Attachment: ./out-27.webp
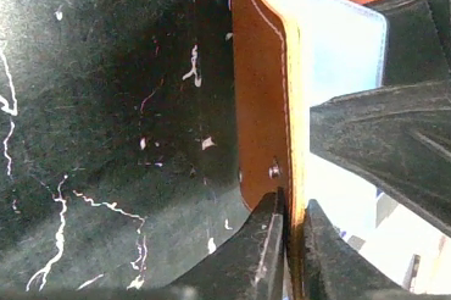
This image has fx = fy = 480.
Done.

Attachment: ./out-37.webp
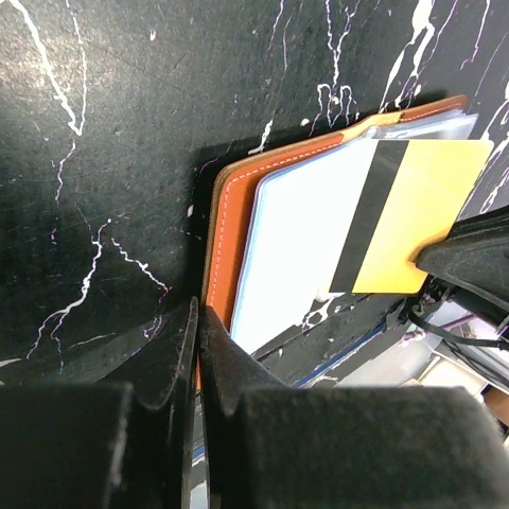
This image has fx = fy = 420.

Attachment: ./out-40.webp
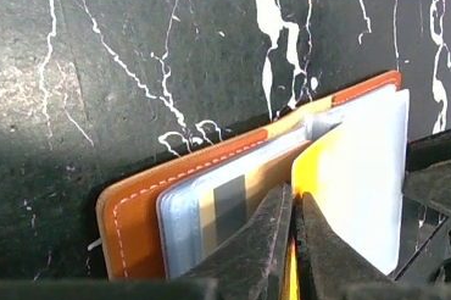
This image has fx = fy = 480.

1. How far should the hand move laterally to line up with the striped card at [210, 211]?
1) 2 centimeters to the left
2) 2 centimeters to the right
1) 2 centimeters to the left
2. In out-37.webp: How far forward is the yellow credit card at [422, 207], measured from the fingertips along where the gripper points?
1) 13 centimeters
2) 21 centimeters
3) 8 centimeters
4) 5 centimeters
4) 5 centimeters
